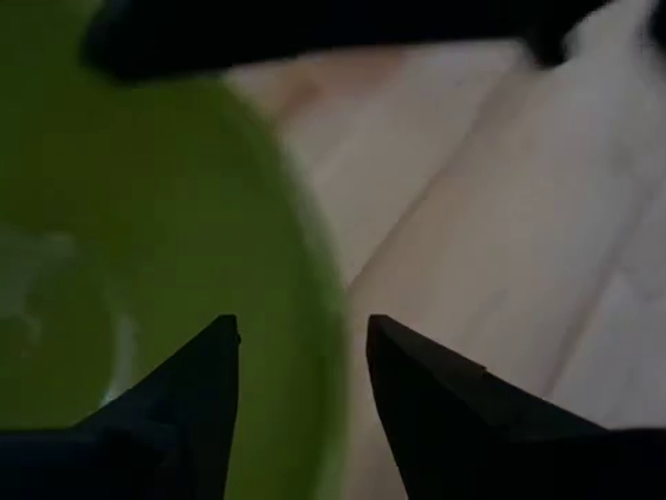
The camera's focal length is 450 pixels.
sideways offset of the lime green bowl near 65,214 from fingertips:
Left by 9.1cm.
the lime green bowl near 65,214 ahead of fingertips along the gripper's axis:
7.7cm.
